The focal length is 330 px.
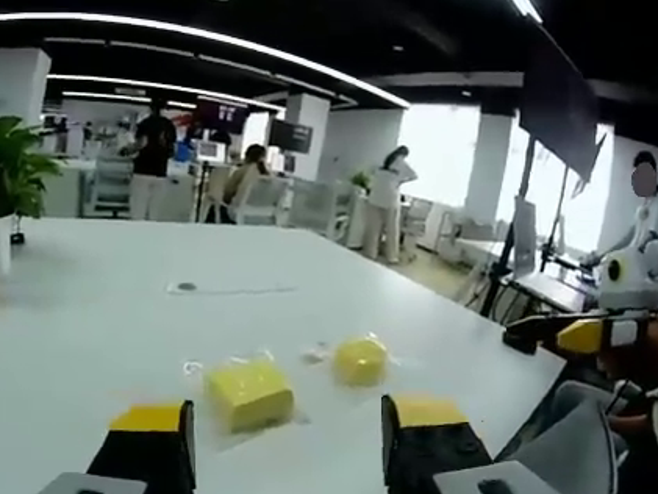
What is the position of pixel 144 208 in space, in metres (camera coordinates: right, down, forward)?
(-1.645, -0.349, 2.623)

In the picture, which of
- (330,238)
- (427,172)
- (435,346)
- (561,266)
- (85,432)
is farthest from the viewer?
(427,172)

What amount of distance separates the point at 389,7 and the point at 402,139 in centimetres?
339.2

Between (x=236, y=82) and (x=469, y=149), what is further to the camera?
(x=236, y=82)

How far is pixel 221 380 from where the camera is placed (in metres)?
0.344

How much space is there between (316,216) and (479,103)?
12.139 ft

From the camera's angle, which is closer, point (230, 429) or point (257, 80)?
point (230, 429)

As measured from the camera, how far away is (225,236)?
110.6 centimetres

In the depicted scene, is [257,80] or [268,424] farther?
[257,80]

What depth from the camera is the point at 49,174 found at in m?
0.515

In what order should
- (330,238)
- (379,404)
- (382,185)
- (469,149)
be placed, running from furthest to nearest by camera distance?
(469,149)
(382,185)
(330,238)
(379,404)

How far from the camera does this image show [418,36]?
127.83 inches

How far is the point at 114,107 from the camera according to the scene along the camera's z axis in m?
5.047

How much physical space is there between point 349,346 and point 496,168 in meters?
5.096

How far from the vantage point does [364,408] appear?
40.9 centimetres

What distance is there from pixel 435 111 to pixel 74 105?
6858 mm

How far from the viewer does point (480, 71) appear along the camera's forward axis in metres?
3.709

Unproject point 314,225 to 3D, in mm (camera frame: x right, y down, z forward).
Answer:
(-140, -212, 3311)

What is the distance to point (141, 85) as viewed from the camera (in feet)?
16.921

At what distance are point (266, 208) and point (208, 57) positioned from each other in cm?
363.6

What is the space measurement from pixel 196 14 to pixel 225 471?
4.387 metres

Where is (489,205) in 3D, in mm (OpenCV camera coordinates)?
(2533, -635, 4710)

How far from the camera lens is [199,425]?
309 mm
